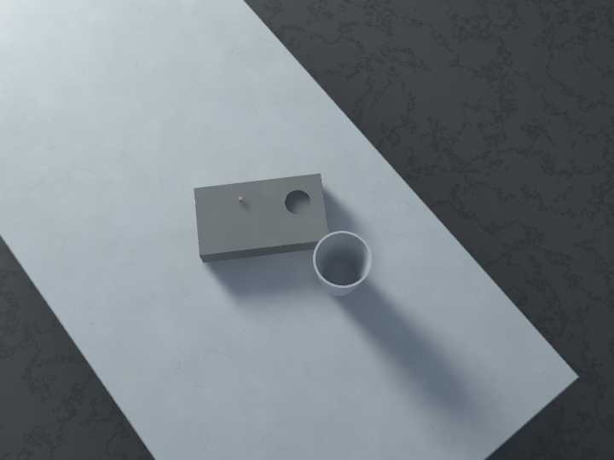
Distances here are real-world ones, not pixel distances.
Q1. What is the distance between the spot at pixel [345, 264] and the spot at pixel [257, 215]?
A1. 5.7 inches.

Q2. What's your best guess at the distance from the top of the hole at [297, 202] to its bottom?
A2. 0.4 inches.

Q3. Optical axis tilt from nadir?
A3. 17°.

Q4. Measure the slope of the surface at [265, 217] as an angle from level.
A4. 0°.

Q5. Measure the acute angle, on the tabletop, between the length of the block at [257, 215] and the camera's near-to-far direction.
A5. 83°.

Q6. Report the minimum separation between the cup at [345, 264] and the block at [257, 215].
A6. 0.6 inches.

